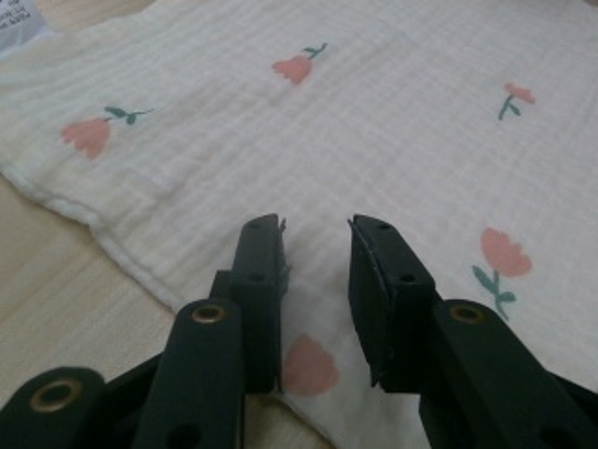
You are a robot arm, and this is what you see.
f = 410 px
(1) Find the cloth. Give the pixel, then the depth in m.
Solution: column 404, row 120, 0.168 m
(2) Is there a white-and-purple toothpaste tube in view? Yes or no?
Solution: No
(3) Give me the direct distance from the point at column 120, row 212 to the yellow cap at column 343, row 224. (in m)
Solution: Not in this picture
